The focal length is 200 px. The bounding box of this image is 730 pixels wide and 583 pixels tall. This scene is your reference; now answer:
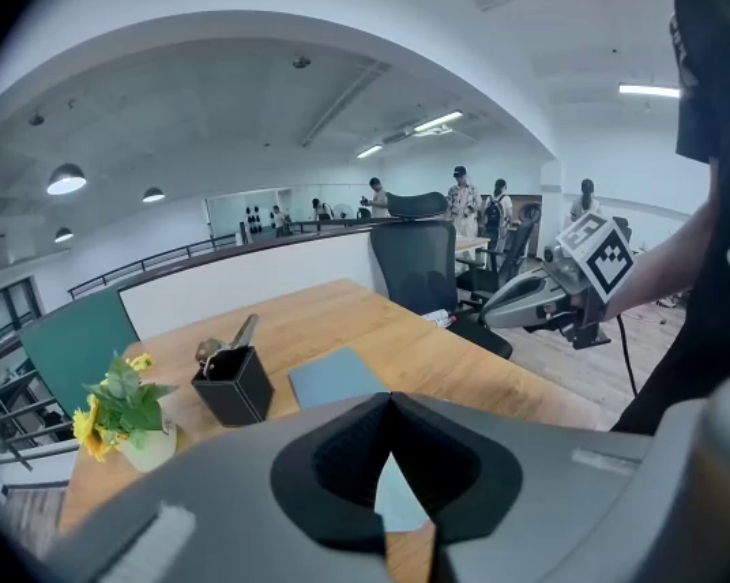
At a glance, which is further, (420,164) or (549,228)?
(420,164)

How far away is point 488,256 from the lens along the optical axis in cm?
189.2

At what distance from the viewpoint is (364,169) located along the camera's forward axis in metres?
5.87

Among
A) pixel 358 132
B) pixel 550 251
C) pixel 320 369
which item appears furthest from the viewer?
pixel 358 132

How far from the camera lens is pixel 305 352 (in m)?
0.51

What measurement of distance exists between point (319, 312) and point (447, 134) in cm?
510.0

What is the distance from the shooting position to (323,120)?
3.96 meters

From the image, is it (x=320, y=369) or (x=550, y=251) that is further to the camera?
(x=320, y=369)

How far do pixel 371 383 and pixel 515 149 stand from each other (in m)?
5.01

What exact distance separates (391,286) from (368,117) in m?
4.96

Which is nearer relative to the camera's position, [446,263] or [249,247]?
[249,247]

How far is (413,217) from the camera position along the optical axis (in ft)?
3.37

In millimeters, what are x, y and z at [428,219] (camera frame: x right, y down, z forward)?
(353, -410, 1093)

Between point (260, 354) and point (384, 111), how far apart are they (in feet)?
16.96

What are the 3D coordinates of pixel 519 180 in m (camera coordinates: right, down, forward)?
(3.035, -2.270, 3.133)

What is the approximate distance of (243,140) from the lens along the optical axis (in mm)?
4535

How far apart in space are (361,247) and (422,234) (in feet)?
1.16

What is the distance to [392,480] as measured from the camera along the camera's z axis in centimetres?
21.2

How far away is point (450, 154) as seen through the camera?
4.10m

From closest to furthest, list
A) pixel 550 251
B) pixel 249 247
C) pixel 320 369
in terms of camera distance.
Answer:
pixel 550 251 < pixel 320 369 < pixel 249 247

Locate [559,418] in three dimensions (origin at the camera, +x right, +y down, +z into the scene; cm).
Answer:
(32.4, 22.4, 22.6)

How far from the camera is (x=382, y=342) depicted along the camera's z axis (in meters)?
0.52

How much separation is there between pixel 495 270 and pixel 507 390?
1868 mm
